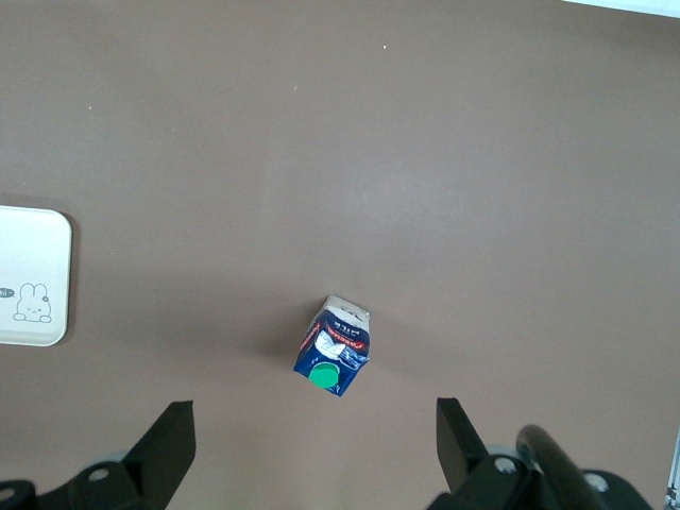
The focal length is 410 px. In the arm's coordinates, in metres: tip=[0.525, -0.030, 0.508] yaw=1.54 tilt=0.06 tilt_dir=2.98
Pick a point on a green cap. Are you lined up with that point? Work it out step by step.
Green cap: at (324, 374)
Spot straight below the gripper: (330, 277)
Gap right in the image ~ -0.006 m
Gap up in the image ~ -0.094 m
Image right, in the arm's axes = (cos(yaw), sin(yaw)) = (cos(1.54), sin(1.54)) = (0.031, 1.000)
Image up, in the arm's axes = (-sin(yaw), cos(yaw)) = (-1.000, 0.031)
Move = gap right * image right + gap up * image up = -0.006 * (0.031, 1.000) + (-0.094) * (-1.000, 0.031) = (0.094, -0.009) m
New position = tip + move = (0.525, -0.030) + (0.094, -0.009) = (0.619, -0.039) m
Distance to move = sqrt(0.094**2 + (-0.009)**2) = 0.094 m
Lined up (within 0.02 m)? 0.094 >= 0.02, so no
